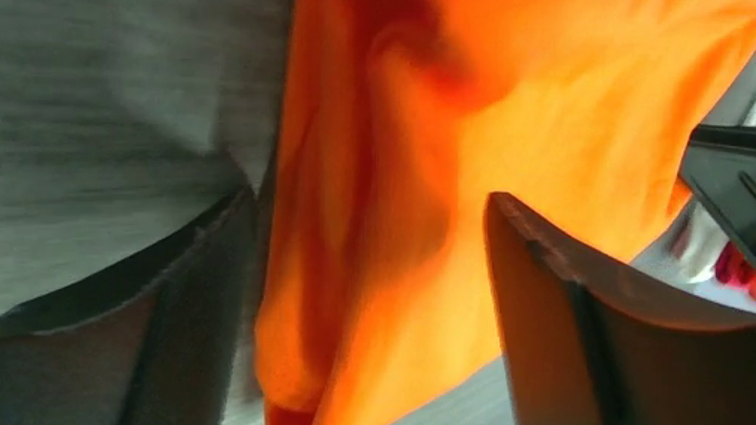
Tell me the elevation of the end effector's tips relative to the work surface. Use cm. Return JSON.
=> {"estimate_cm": 2.2}
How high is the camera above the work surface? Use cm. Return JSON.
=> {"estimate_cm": 10.8}
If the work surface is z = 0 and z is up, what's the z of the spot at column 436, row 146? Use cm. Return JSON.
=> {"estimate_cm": 2.5}
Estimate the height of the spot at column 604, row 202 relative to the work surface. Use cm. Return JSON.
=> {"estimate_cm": 2.5}
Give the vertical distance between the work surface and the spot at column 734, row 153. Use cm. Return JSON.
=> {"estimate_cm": 4.7}
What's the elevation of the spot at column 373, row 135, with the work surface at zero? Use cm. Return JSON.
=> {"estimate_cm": 1.8}
